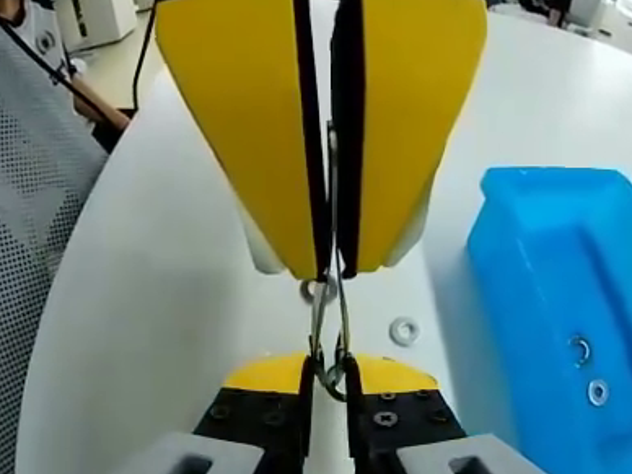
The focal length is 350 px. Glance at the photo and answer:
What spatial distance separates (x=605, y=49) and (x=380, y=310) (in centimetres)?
85.6

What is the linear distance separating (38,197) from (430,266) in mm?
270

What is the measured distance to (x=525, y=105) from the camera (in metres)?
0.30

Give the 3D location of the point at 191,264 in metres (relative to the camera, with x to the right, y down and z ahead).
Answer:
(-0.070, 0.017, 0.185)

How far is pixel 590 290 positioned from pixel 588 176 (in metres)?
0.07

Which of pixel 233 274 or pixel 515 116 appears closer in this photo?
pixel 233 274

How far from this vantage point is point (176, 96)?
299 mm

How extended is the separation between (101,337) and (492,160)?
11.44 inches

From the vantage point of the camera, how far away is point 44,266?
0.630 ft

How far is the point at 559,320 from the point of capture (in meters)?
0.16

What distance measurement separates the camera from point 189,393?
0.466 ft

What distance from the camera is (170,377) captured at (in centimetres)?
14.6

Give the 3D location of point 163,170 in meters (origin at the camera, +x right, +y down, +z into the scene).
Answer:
(-0.113, -0.047, 0.233)

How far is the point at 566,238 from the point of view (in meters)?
0.19

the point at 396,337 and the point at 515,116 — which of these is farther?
the point at 515,116

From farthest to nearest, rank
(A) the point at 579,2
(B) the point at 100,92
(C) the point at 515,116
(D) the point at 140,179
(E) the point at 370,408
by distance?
1. (B) the point at 100,92
2. (A) the point at 579,2
3. (C) the point at 515,116
4. (D) the point at 140,179
5. (E) the point at 370,408

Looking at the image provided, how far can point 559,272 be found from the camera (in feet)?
0.57
